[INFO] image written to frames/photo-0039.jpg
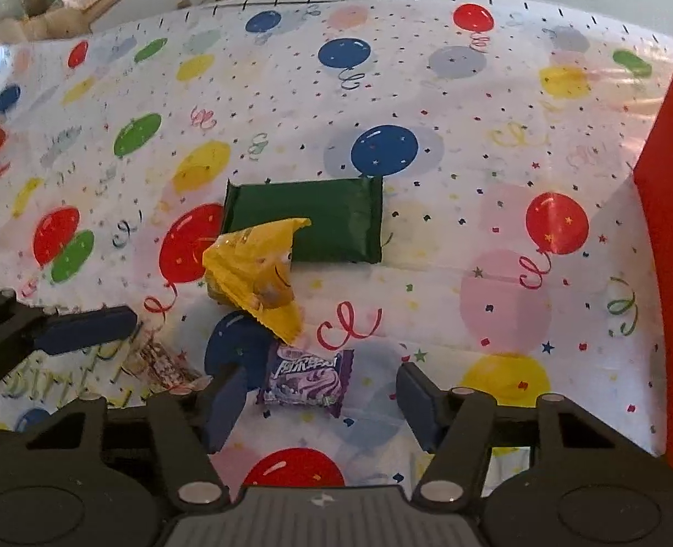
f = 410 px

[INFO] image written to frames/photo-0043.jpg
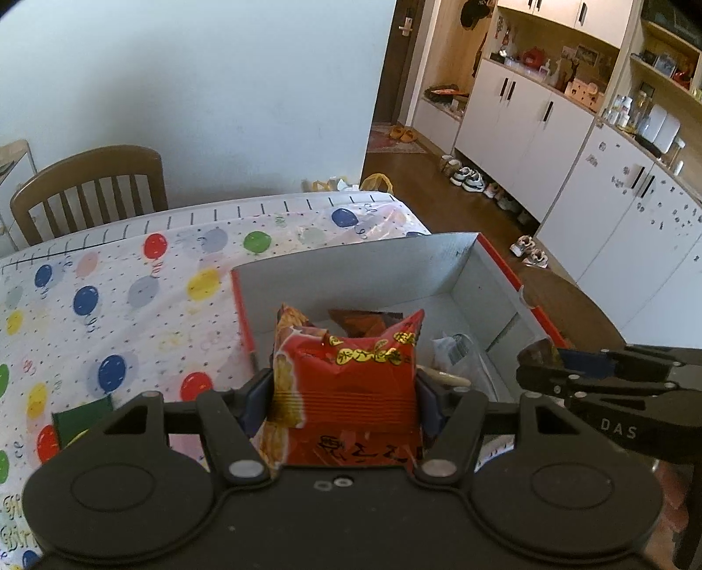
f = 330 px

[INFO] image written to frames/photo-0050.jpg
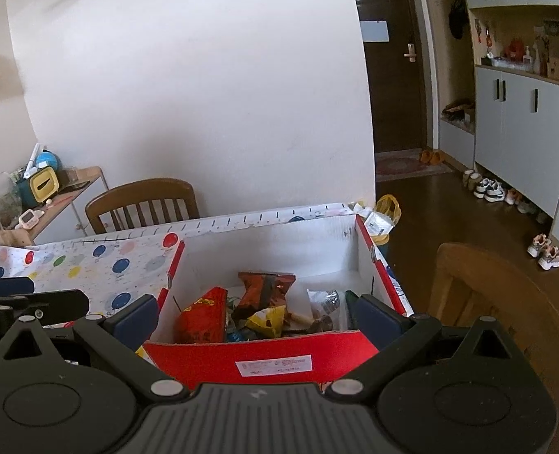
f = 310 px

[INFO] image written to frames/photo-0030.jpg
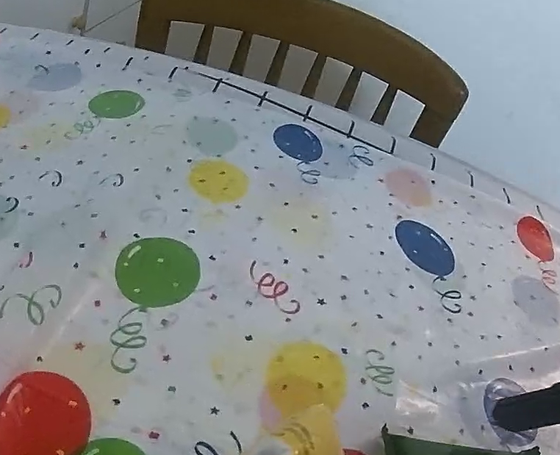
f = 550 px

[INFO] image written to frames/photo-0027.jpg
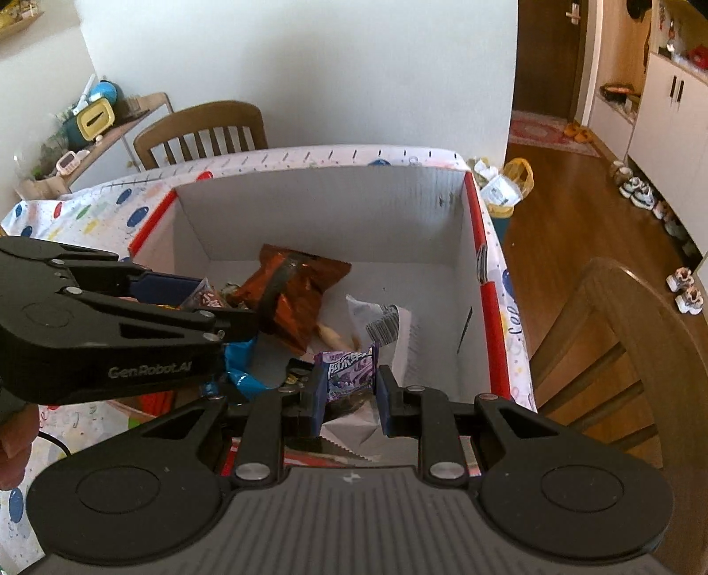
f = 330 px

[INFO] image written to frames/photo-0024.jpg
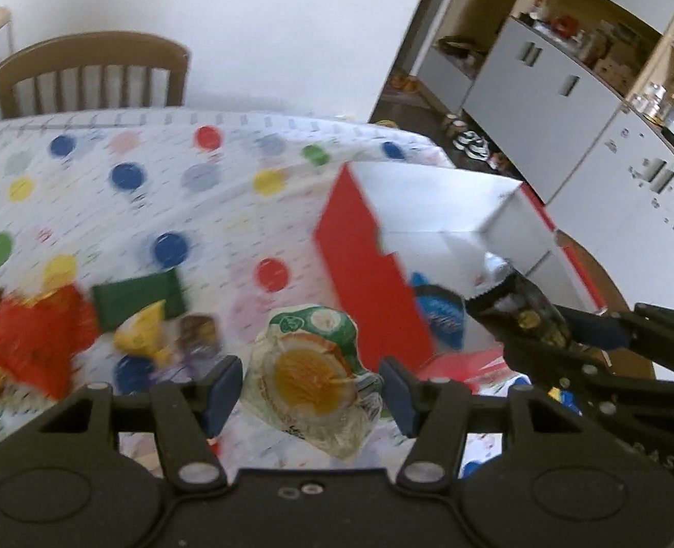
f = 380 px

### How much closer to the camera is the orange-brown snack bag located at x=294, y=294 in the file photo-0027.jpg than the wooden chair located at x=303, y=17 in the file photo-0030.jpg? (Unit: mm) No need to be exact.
438

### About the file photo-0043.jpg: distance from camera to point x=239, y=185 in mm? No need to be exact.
1119

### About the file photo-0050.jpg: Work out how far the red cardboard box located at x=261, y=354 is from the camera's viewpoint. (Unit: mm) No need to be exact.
285

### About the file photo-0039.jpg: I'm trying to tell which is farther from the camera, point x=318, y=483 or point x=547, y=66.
point x=547, y=66

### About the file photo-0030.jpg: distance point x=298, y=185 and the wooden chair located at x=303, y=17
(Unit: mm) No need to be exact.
418

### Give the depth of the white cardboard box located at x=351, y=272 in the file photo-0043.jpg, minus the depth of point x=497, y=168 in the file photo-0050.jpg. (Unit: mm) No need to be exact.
-1490

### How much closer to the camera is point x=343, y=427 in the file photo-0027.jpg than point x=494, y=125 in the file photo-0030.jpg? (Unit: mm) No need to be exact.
889

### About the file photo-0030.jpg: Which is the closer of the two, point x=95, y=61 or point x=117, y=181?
point x=117, y=181

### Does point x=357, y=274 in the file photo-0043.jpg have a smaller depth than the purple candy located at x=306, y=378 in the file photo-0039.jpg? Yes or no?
No.

